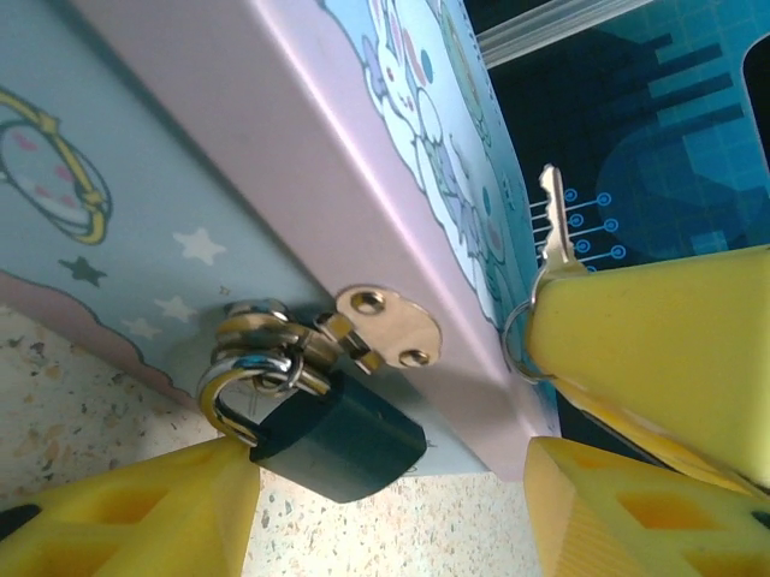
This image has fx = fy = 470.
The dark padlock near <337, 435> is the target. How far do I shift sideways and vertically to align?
left by 0.9 centimetres / up by 1.3 centimetres
